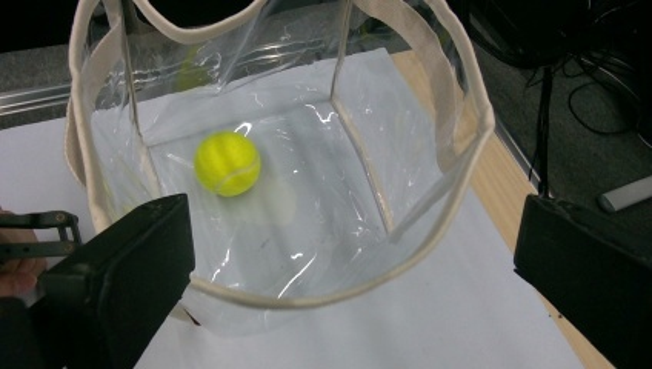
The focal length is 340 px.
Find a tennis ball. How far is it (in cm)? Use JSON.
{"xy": [226, 157], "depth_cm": 32.5}
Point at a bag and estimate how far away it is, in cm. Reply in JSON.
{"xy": [282, 74], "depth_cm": 43.4}
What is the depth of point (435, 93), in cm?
25.6
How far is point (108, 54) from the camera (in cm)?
23.7
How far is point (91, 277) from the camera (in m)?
0.05
